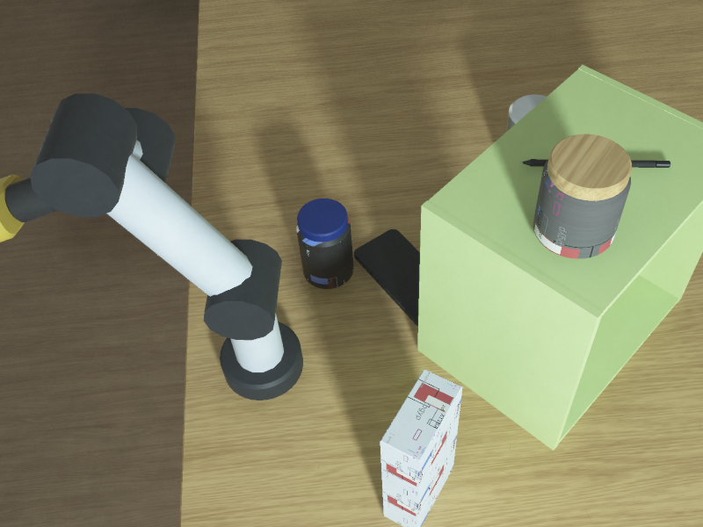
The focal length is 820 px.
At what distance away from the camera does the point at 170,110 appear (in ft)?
8.389

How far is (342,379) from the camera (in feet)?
3.303

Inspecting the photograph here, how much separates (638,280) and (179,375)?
122.3 centimetres

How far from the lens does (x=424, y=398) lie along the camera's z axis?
0.776 m

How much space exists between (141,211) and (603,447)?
57.4cm

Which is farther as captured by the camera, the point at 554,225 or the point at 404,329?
the point at 404,329

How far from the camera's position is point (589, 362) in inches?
39.15

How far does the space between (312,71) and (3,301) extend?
121.0 centimetres

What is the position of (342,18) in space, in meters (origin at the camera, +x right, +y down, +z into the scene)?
(-0.016, -0.434, 1.453)

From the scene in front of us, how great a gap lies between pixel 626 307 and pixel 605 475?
9.02 inches

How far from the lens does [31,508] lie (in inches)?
70.17

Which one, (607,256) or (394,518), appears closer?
(607,256)

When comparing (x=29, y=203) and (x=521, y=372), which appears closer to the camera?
(x=29, y=203)

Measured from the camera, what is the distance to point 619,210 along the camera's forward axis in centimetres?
71.8

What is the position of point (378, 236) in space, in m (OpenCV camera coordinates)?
(0.037, -0.037, 1.132)

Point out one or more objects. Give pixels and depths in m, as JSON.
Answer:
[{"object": "jar", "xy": [325, 243], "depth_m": 1.015}, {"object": "box", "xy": [419, 449], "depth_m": 0.745}, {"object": "phone", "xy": [394, 269], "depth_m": 1.097}]

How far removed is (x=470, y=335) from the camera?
0.906 metres

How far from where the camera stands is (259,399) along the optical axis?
3.241 feet
